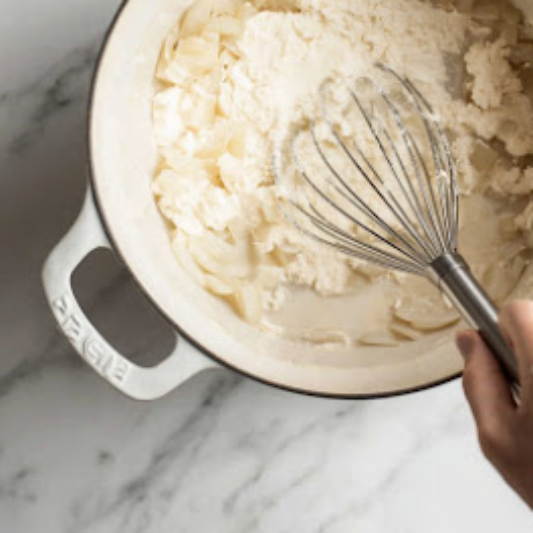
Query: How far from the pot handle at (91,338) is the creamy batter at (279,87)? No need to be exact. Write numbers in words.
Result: Seventeen centimetres.
